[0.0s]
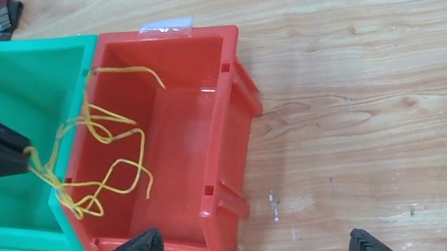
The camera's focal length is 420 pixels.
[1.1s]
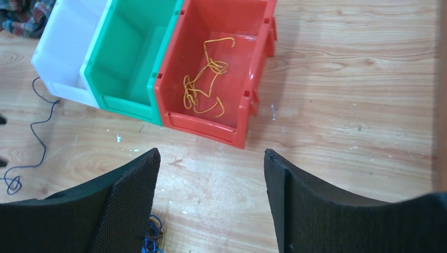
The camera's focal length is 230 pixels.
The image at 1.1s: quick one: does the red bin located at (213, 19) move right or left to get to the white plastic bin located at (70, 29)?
left
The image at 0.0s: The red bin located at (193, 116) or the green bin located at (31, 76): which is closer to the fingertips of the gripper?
the red bin
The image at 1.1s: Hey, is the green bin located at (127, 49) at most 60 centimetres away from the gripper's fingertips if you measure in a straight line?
yep
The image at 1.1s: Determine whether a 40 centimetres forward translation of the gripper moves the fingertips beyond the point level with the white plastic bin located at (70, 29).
yep
